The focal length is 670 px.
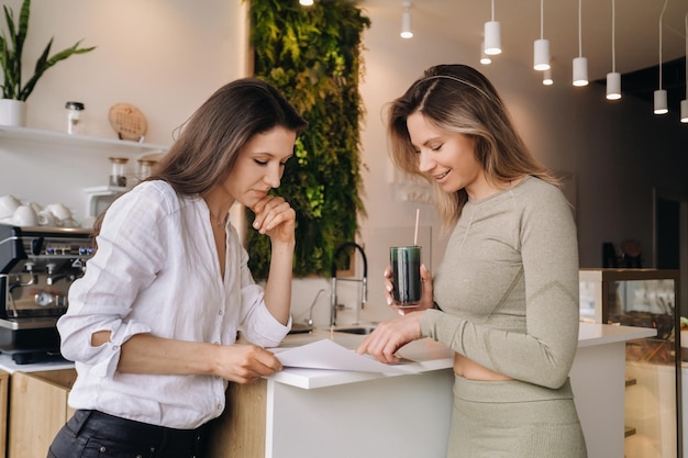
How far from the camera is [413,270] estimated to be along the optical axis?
1.61 m

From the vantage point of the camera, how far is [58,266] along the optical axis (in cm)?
268

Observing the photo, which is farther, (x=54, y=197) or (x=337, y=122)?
(x=337, y=122)

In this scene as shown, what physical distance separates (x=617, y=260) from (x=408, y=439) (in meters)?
6.19

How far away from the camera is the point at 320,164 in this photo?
170 inches

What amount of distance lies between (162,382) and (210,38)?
3049 millimetres

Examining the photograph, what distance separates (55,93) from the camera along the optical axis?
3.27 m

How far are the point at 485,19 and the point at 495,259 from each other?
3.98 meters

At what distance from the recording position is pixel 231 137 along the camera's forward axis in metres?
1.36

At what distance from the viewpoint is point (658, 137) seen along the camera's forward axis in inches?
329

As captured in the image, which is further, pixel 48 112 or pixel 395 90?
pixel 395 90

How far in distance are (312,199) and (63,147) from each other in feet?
5.10

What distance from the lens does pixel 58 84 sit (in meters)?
3.28

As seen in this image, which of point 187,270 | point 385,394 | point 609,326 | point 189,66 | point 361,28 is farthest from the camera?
point 361,28

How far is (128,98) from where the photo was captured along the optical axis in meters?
3.55

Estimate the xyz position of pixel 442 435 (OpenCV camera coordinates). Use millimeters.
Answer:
(252, 529, 1709)

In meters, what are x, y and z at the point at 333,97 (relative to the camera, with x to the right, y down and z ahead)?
(-0.07, -0.88, 4.45)

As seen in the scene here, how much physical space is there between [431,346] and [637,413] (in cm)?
162

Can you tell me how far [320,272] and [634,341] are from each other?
205 centimetres

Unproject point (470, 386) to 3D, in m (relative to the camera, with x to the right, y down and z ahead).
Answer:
(0.29, 0.36, 1.52)

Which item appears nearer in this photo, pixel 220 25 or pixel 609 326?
pixel 609 326

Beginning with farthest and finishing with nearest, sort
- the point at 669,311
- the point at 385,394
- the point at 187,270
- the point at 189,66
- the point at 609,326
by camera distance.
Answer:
the point at 189,66 → the point at 669,311 → the point at 609,326 → the point at 385,394 → the point at 187,270

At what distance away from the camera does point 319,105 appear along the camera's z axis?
4.32 meters
